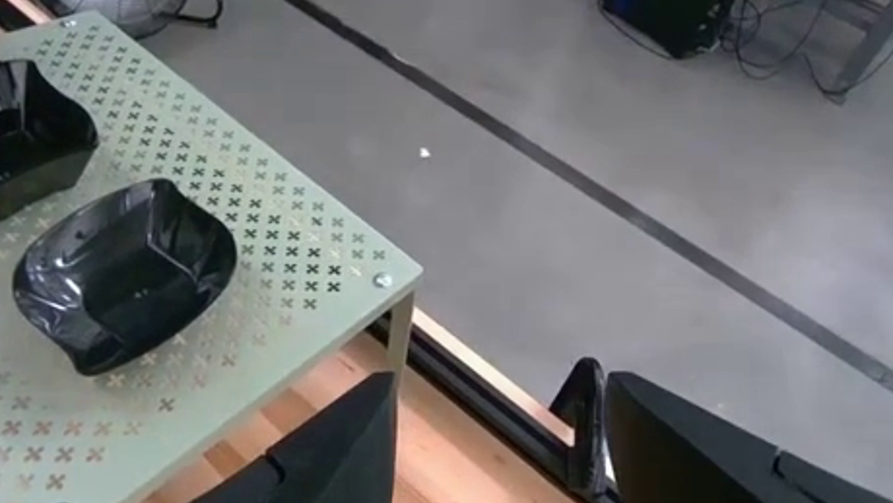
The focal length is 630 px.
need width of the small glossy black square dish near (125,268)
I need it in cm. 8.9 centimetres
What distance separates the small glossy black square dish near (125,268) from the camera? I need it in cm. 29.6 centimetres
